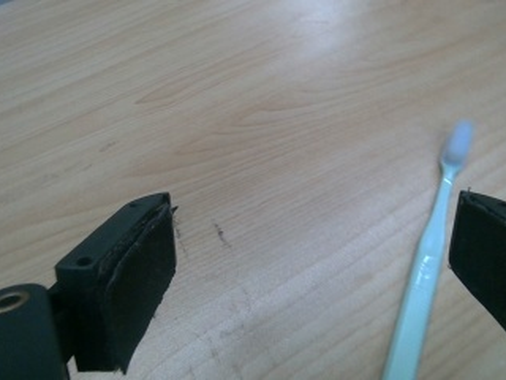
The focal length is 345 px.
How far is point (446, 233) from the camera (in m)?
0.181
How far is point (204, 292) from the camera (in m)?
0.175
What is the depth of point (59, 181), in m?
0.214
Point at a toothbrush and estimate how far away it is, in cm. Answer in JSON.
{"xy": [427, 268], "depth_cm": 17.0}
